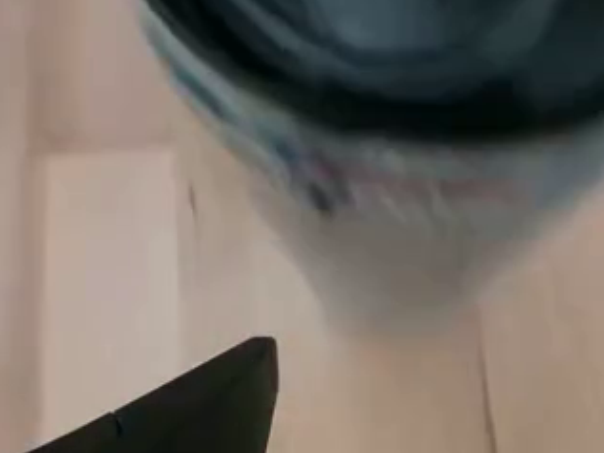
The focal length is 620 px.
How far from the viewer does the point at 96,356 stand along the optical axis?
0.655 feet

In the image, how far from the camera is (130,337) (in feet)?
0.656

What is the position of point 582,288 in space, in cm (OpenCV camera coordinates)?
(9.0, 2.0, 18.8)

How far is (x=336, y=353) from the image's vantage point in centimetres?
19.2

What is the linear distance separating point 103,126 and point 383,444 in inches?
5.36

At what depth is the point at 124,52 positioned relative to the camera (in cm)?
22.5

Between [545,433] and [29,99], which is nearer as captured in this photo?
[545,433]

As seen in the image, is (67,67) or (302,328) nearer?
(302,328)

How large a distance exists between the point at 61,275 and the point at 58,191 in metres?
0.027

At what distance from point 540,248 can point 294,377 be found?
0.088 metres

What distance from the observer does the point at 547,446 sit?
177 millimetres

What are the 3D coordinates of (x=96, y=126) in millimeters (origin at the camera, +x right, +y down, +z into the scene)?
(-65, -32, 219)

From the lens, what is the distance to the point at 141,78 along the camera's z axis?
8.75 inches

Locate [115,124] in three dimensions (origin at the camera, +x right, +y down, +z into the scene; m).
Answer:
(-0.059, -0.033, 0.219)

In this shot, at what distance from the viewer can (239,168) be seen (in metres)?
0.211

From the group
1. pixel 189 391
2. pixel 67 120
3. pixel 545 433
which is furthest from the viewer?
pixel 67 120

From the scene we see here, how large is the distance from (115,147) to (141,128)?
0.010 m

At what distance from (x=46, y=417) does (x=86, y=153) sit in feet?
0.272

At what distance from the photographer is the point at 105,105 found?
8.70 inches

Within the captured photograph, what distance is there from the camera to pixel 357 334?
19.3 centimetres

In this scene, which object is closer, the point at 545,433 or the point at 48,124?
the point at 545,433

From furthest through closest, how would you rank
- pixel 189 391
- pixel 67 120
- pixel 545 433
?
1. pixel 67 120
2. pixel 545 433
3. pixel 189 391
